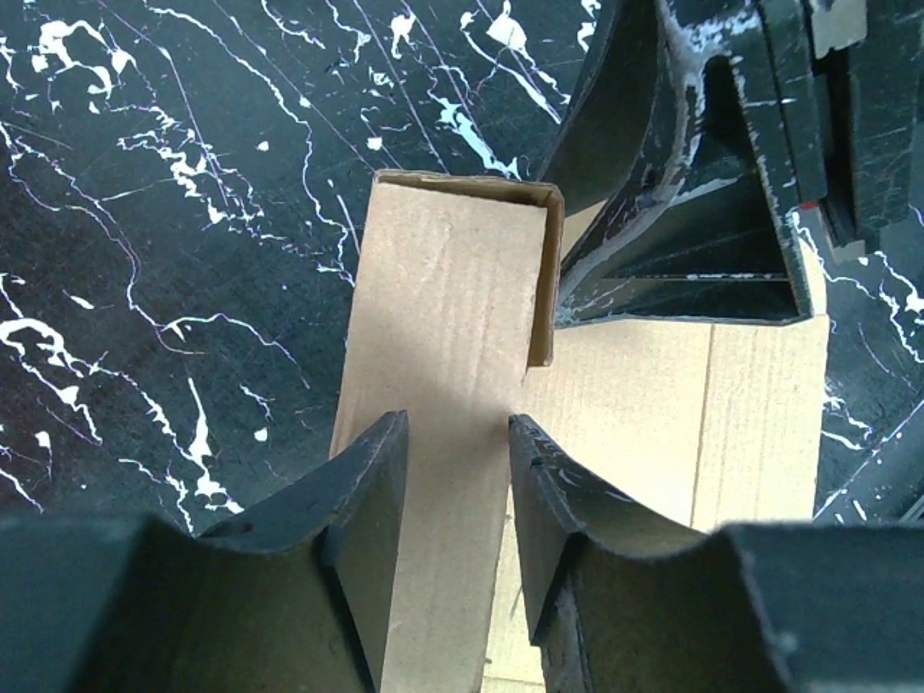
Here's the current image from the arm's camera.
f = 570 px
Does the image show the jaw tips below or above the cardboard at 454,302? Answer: below
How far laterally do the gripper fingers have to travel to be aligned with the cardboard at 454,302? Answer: left: 1mm
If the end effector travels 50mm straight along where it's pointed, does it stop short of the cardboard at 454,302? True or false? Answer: false
